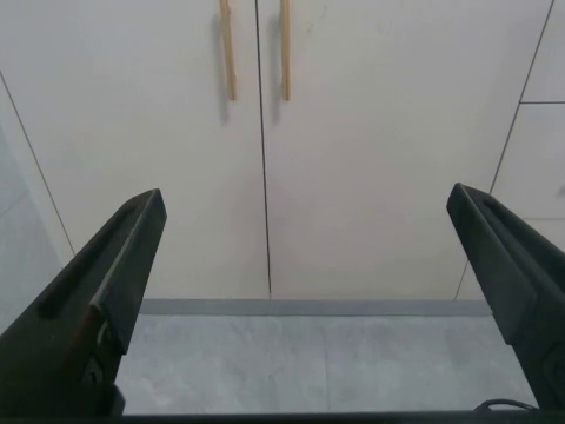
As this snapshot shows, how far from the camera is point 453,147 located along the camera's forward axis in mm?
655

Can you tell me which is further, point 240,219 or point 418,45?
point 240,219

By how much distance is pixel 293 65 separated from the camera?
57.7cm

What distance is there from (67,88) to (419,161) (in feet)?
1.935

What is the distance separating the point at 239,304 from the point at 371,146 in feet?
1.692

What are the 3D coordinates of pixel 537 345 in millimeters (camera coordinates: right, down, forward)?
(57, 30, 85)

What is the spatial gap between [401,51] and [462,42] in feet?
0.286

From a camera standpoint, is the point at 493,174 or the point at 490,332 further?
the point at 490,332

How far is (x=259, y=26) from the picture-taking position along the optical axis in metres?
0.546

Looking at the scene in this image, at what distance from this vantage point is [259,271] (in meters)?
0.826

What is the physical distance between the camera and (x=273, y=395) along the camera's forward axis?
83.0cm

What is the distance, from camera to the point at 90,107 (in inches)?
24.10

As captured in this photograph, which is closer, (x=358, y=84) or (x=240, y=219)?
(x=358, y=84)

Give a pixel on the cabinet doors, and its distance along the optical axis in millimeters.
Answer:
(258, 141), 649 millimeters

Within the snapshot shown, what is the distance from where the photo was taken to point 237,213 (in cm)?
73.6

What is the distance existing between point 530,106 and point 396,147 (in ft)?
0.717

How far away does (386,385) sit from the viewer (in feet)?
2.749

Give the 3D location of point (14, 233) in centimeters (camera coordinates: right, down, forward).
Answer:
(-46.9, 3.8, 65.9)
